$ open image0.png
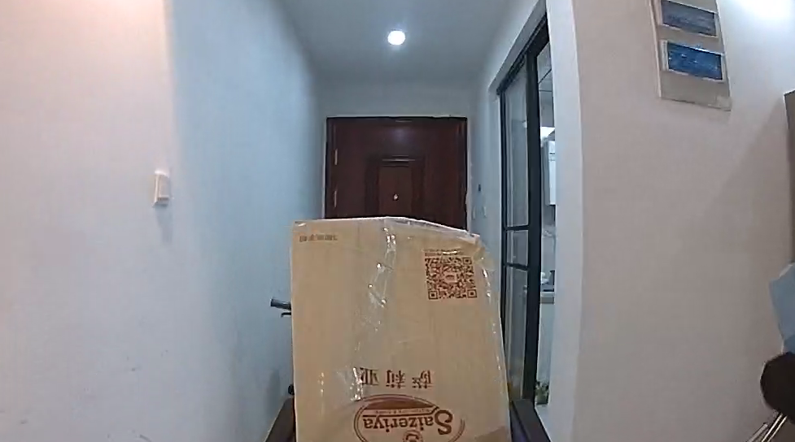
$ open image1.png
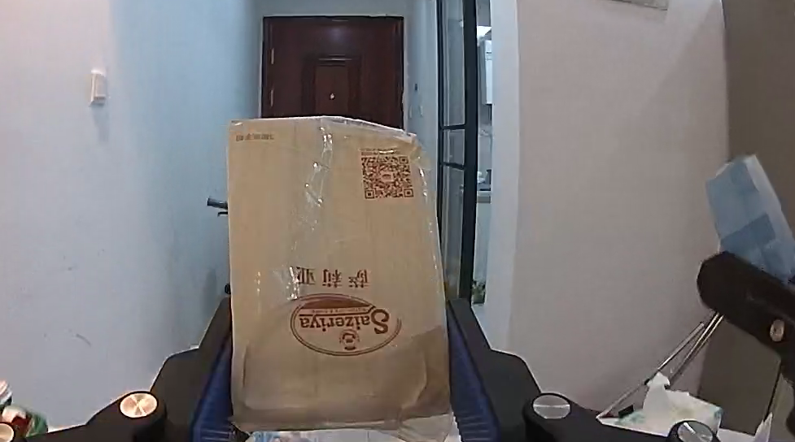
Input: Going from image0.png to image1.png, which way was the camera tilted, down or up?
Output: Down.
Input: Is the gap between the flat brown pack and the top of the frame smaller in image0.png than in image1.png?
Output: No.
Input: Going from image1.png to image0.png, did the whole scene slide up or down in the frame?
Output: Down.
